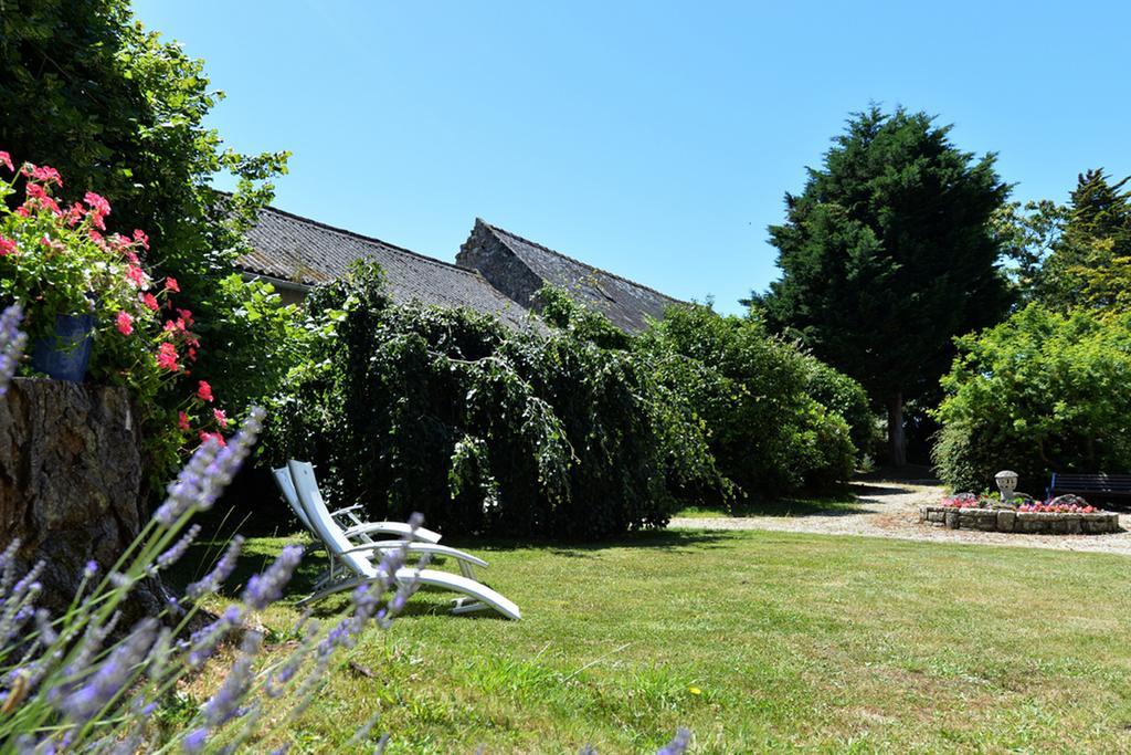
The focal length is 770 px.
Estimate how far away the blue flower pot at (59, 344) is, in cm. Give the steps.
Endpoints: (62, 314), (62, 380)
Real size ~ 28.6 cm
Apparent size = 380 - 314 = 66 px
Depth = focal length * real size / apparent size = 770 * 28.6 / 66 = 333.7 cm
